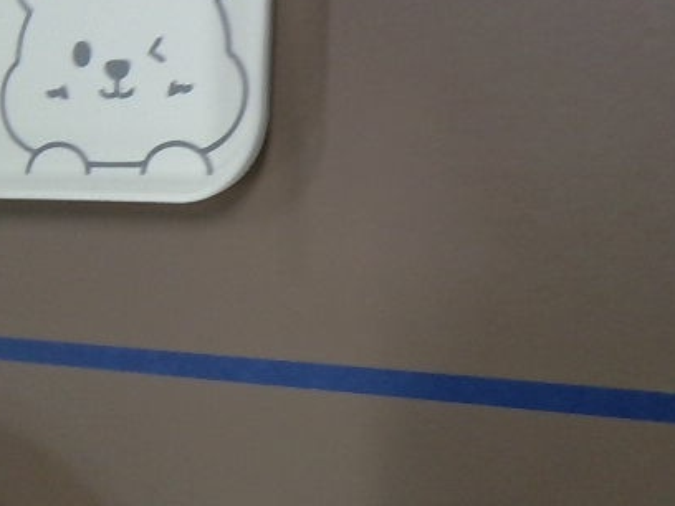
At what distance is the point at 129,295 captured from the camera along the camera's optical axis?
32.2 centimetres

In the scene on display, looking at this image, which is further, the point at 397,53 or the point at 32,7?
the point at 32,7

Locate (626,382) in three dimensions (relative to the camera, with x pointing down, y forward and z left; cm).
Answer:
(4.4, 25.9, -9.8)

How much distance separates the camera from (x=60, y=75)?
32.7 cm

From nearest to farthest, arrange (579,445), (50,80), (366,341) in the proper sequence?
(579,445) → (366,341) → (50,80)

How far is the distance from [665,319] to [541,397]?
0.050 metres

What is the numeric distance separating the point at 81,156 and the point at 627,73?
0.218 m

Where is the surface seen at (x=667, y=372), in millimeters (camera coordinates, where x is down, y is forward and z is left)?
(40, 254, -111)

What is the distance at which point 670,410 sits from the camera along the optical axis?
254mm

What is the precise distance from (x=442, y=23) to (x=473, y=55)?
0.017 m

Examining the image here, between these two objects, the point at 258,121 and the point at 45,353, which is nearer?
the point at 258,121

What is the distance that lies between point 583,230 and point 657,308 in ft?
0.117

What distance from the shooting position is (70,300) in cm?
33.2

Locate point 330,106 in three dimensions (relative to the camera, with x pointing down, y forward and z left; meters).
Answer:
(-0.056, 0.289, 0.003)

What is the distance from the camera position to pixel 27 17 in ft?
1.091

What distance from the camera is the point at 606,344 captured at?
10.24 inches

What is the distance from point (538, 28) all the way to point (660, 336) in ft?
0.375

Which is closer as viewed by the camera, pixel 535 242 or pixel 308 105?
pixel 535 242

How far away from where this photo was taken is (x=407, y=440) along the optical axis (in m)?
0.285

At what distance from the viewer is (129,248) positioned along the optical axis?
32.1cm

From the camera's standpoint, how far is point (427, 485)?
283 mm

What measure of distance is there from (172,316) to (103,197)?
0.183ft

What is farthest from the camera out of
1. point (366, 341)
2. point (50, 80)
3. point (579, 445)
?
point (50, 80)
